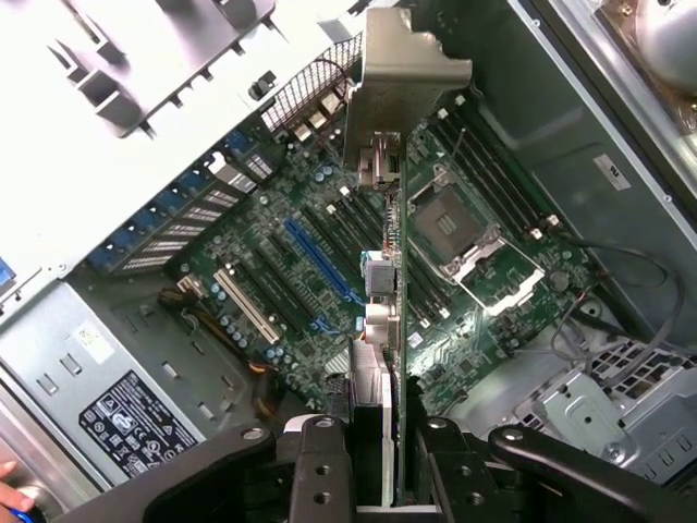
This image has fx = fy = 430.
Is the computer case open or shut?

The computer case is open, with its insides exposed.

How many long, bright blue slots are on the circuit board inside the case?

There is one long, bright blue slot.

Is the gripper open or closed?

Closed on a circuit card

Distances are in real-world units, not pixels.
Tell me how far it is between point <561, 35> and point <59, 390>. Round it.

15 inches.

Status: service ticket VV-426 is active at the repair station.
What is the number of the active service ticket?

The active service ticket is VV-426.

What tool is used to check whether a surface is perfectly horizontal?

A spirit level

